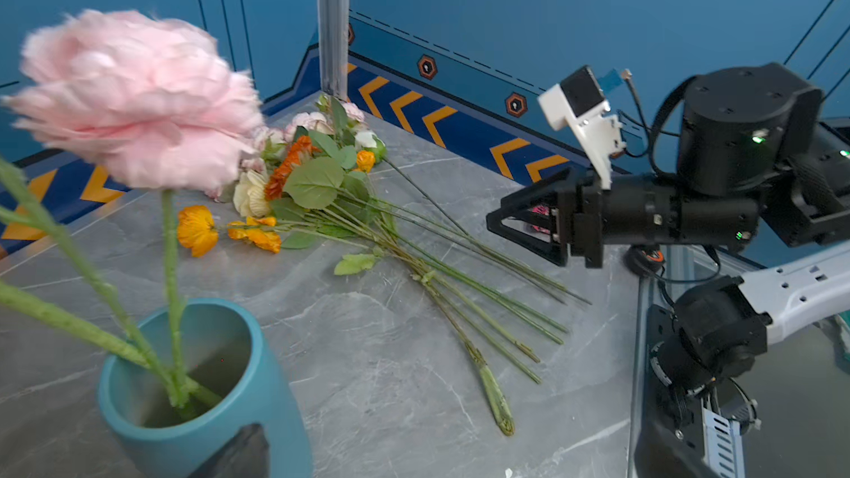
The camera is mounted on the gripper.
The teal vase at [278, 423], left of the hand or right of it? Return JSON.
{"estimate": "left"}

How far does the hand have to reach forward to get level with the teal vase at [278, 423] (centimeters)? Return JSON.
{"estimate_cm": 9.8}

